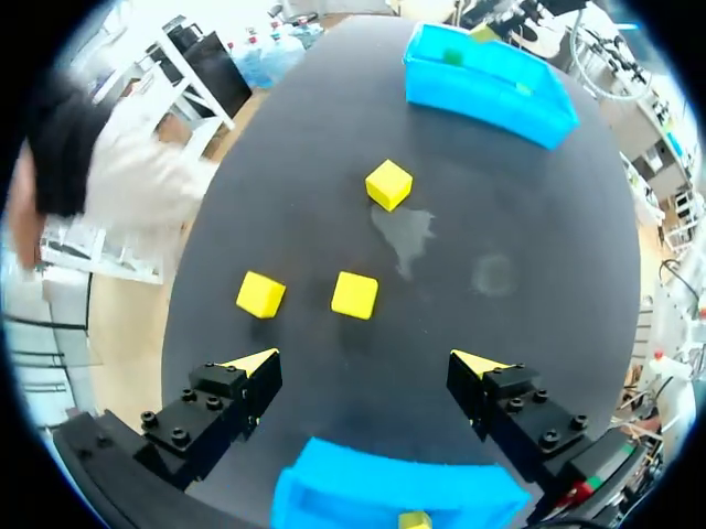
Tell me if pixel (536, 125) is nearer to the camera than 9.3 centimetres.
no

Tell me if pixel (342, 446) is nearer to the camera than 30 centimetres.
yes

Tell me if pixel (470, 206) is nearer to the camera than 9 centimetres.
no

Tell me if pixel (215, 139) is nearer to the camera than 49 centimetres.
no

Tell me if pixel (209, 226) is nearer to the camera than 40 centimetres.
yes

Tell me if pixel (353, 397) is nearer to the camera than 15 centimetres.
no

